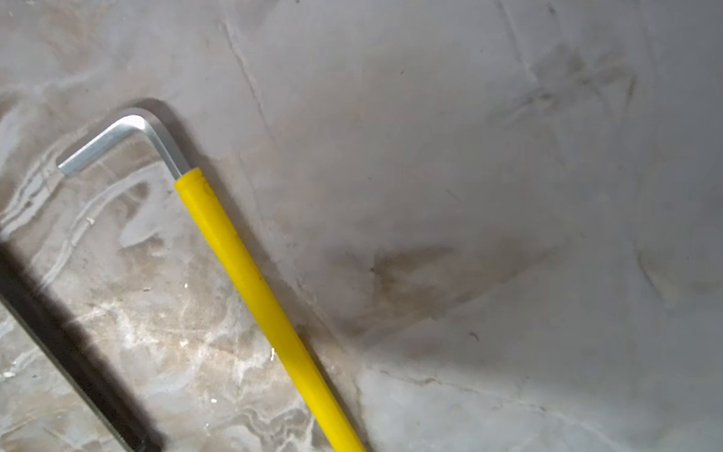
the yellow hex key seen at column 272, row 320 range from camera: 5.1 inches
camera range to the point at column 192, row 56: 4.7 inches
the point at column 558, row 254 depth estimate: 5.6 inches
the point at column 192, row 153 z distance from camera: 4.8 inches
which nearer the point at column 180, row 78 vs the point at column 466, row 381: the point at column 180, row 78
